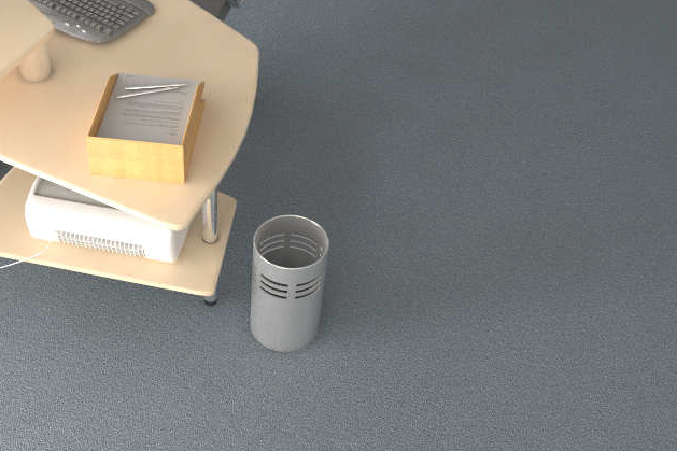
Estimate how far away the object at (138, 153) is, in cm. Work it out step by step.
Endpoints: (88, 151), (201, 117)
Physical span ≈ 29.0 cm
Apparent span = √((201 - 88)² + (151 - 117)²) = 118 px
Focal length ≈ 950 px
Distance from the camera = focal length · physical span / apparent span = 950 · 29.0 / 118 = 233.5 cm
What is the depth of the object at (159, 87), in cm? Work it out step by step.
Endpoints: (124, 89), (188, 85)
Physical span ≈ 15.9 cm
Apparent span = √((188 - 124)² + (89 - 85)²) = 64 px
Distance from the camera = focal length · physical span / apparent span = 950 · 15.9 / 64 = 236.0 cm
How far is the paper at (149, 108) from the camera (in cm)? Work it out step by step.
Endpoints: (97, 134), (200, 82)
Physical span ≈ 28.0 cm
Apparent span = √((200 - 97)² + (134 - 82)²) = 115 px
Distance from the camera = focal length · physical span / apparent span = 950 · 28.0 / 115 = 231.3 cm
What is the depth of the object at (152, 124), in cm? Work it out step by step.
Endpoints: (97, 114), (201, 114)
Physical span ≈ 25.1 cm
Apparent span = 201 - 97 = 104 px
Distance from the camera = focal length · physical span / apparent span = 950 · 25.1 / 104 = 229.3 cm
